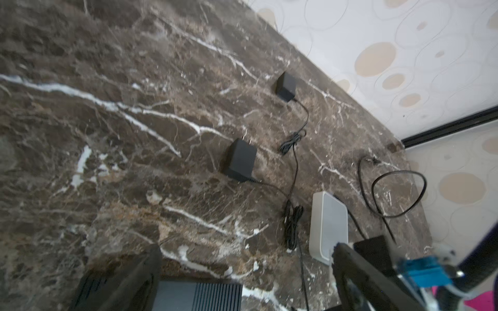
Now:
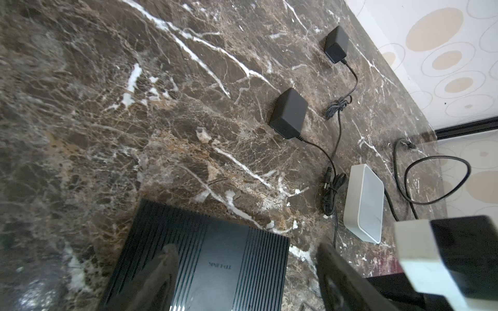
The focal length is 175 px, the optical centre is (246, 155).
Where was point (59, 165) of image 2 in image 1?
[4, 257]
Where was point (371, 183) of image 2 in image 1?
[333, 209]
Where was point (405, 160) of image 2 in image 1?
[372, 176]
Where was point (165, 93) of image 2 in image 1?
[114, 167]
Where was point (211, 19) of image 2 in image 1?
[160, 91]
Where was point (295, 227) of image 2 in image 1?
[255, 268]
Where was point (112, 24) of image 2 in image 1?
[63, 116]
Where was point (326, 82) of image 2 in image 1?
[280, 121]
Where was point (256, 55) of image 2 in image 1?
[206, 112]
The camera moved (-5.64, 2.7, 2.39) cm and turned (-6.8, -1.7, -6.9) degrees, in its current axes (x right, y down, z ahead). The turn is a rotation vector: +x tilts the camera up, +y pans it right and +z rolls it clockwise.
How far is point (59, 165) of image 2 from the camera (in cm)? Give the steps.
In image 1: (4, 257)
Lens distortion: small, but non-square pixels can throw off triangulation
Depth by eye: about 11.8 cm
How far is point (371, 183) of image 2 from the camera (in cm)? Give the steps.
In image 1: (333, 209)
Lens distortion: small
Without the rotation = (333, 209) rotated by (6.8, 1.7, 6.9) degrees = (331, 198)
Disparity in x = 331 - 371 = -40 px
Pixels from centre = 331 - 246 = 85 px
Depth = (focal length * move right - pixels from centre * move ahead) / disparity = (175 * (-5.64) - 85 * 2.39) / (-40) = (-987 - 203.15) / (-40) = -1190.15 / (-40) = 29.8 cm
